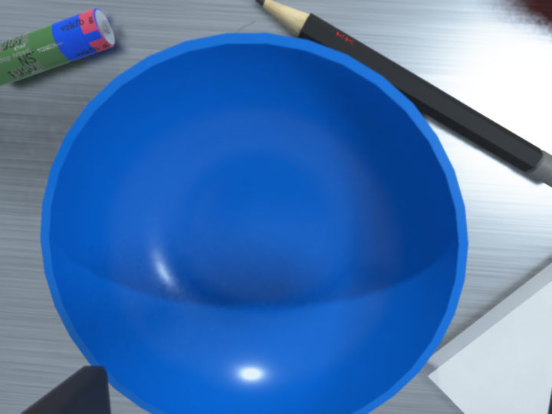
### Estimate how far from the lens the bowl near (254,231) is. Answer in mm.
186 mm

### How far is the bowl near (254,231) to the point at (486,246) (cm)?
9.8 cm

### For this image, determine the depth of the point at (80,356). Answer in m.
0.208 m

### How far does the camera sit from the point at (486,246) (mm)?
187 mm

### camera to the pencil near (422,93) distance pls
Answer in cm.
16.5 cm

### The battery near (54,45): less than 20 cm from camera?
yes

